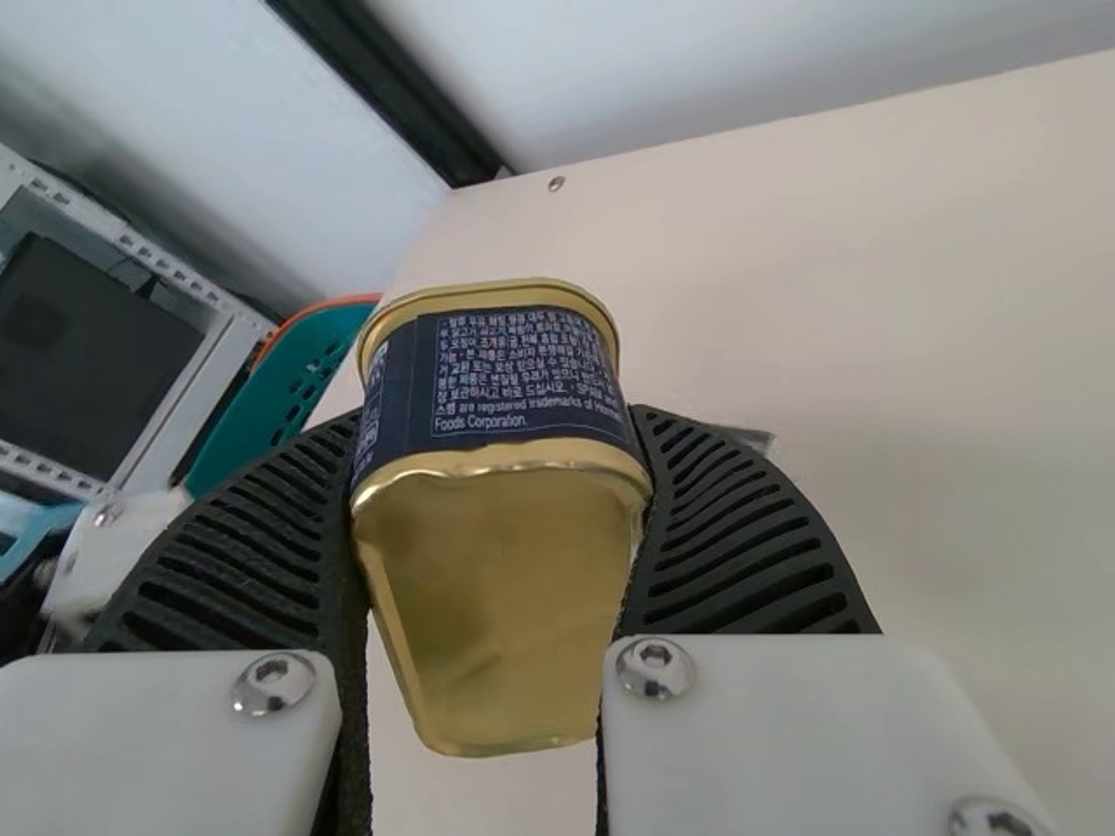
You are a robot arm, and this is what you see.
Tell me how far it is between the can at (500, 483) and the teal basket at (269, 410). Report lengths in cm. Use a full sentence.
In the real scene, the can at (500, 483) and the teal basket at (269, 410) are separated by 76.3 cm, point to point.

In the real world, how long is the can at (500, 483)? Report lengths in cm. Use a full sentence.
The real-world length of the can at (500, 483) comes to approximately 8.5 cm.

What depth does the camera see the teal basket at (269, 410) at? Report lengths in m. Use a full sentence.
The z-distance from the camera to the teal basket at (269, 410) is 0.783 m.

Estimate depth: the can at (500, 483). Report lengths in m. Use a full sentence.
In this image, the depth of the can at (500, 483) is roughly 0.093 m.

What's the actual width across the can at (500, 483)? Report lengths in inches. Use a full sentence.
A gripper closing on the can at (500, 483) needs an opening of about 1.6 in.

